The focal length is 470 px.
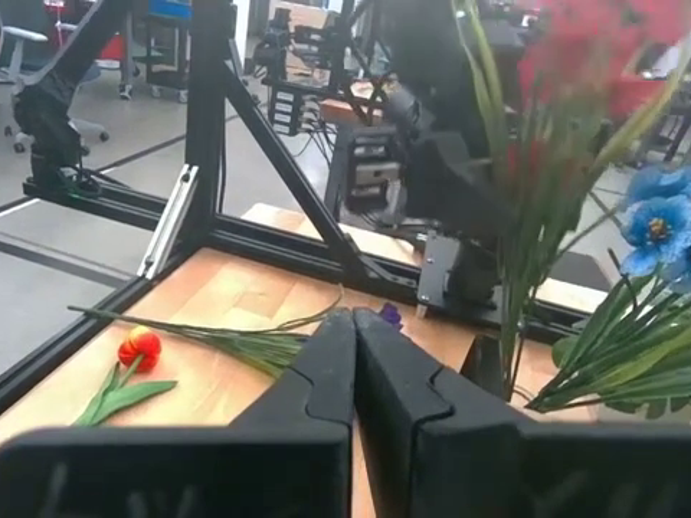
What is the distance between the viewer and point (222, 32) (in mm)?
493

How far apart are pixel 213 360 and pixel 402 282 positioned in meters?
0.251

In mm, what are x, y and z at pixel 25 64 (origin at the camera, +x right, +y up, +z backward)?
(-2016, 1229, -2754)

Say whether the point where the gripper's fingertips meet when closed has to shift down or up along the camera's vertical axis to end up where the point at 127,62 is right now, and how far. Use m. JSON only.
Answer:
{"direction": "up", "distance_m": 1.729}

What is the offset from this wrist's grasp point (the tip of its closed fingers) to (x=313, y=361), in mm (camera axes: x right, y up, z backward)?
(-7, 1, 33)

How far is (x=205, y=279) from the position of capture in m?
0.543

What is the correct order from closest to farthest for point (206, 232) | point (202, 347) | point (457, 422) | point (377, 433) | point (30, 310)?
point (457, 422) → point (377, 433) → point (202, 347) → point (206, 232) → point (30, 310)

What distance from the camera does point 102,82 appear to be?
4447 mm

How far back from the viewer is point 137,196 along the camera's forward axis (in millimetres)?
660

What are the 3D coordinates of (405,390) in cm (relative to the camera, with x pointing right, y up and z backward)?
(0.9, -1.9, -7.0)

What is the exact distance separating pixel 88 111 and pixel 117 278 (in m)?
2.523

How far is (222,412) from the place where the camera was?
37.6 cm

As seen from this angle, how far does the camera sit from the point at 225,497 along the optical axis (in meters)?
0.034

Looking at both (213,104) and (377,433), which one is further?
(213,104)

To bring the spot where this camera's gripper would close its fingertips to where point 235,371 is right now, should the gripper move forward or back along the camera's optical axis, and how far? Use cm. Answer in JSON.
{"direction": "forward", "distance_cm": 30.8}

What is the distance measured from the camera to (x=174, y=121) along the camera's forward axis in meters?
3.843

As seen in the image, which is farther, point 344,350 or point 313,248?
point 313,248

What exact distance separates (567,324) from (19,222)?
2366mm

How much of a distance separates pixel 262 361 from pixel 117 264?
69.30 inches

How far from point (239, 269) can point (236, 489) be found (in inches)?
21.93

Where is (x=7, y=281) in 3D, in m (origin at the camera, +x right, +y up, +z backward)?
(-1.308, -0.087, -1.699)

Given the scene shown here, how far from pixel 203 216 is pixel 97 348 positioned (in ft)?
0.757

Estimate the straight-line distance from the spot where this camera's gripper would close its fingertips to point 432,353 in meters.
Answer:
0.409

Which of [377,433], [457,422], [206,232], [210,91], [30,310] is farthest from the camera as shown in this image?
[30,310]

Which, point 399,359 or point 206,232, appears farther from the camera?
point 206,232

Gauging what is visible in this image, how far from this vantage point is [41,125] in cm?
59.0

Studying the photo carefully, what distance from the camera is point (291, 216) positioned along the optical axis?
738 mm
